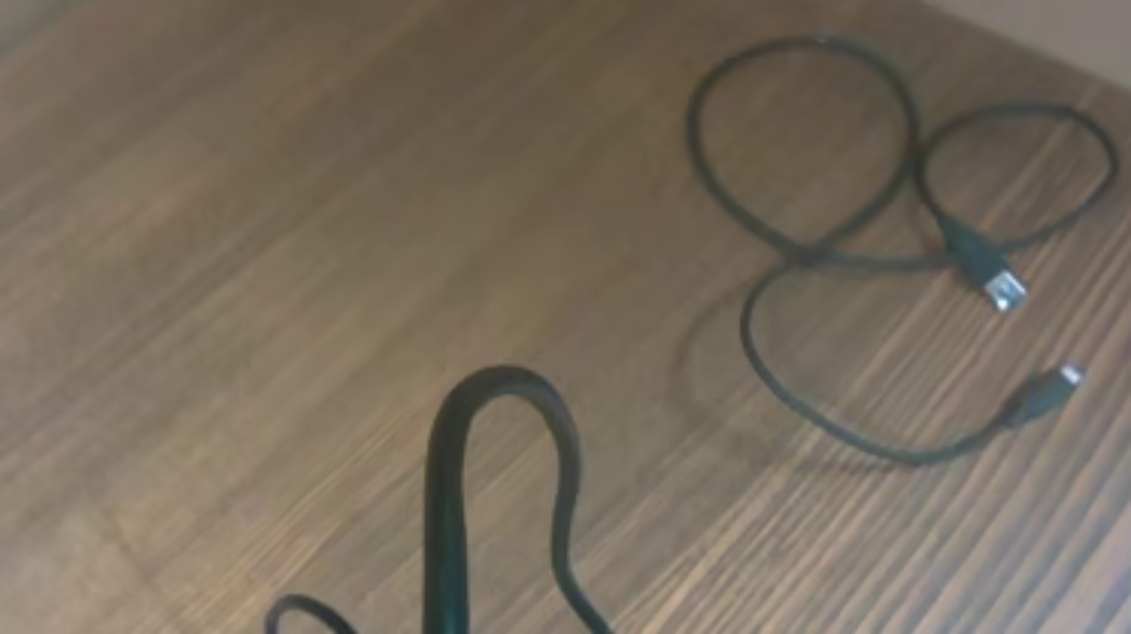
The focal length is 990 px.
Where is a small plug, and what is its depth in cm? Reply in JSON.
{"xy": [980, 259], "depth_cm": 43.6}
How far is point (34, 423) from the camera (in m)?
0.47
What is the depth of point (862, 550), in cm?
38.4
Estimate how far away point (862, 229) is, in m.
0.46
